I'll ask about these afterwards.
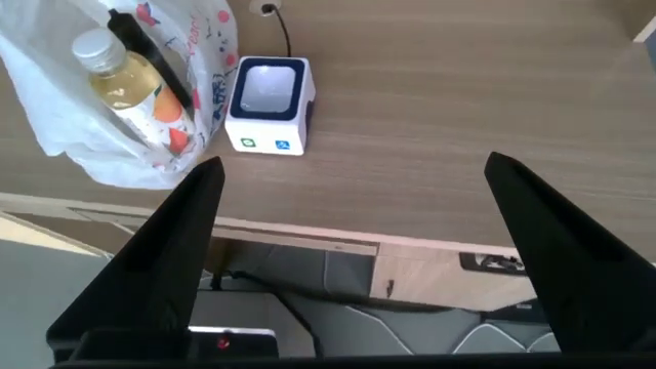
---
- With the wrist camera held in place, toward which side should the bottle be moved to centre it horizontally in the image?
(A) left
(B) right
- B
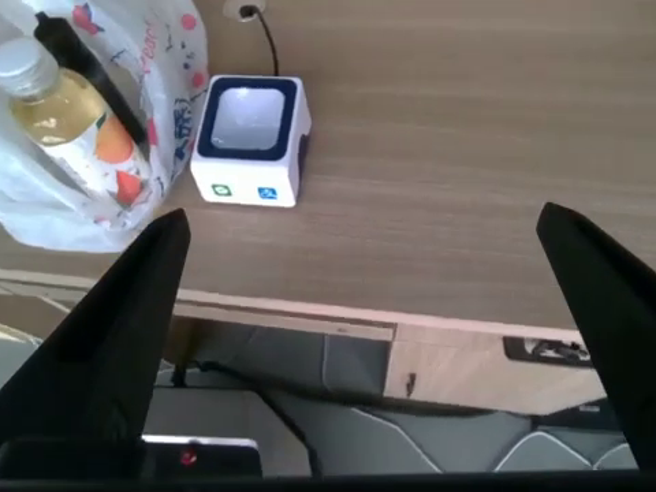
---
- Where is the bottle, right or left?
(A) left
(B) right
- A
